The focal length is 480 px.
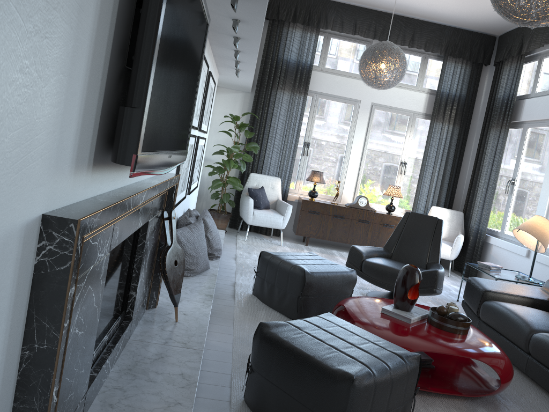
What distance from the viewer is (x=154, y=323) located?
2.46 metres

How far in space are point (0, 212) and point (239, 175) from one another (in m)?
5.72

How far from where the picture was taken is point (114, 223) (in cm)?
152

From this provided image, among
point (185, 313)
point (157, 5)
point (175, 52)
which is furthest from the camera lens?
point (185, 313)

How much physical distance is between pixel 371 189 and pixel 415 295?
3.94 m

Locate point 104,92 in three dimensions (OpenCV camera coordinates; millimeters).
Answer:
(-457, -254, 1280)

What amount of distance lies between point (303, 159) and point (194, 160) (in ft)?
9.09

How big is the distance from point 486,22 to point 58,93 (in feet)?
21.0

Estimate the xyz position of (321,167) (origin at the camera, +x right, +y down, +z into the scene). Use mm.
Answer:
(673, -281, 6738)

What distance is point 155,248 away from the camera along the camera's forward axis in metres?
2.56

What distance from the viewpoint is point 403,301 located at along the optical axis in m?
2.88

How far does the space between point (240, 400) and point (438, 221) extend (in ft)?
9.85

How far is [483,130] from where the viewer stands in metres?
6.52

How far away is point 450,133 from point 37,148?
21.3ft

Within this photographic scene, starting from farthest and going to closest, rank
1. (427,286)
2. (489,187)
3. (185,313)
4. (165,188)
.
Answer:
(489,187)
(427,286)
(185,313)
(165,188)

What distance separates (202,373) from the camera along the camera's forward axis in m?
2.35

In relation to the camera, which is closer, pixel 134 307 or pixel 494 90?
pixel 134 307

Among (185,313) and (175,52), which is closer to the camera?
(175,52)

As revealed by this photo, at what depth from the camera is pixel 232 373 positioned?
241 centimetres

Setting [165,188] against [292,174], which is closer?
[165,188]

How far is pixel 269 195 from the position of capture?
252 inches

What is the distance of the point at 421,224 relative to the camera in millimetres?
4587

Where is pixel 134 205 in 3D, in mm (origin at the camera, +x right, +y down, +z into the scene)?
(-460, 60, 1566)
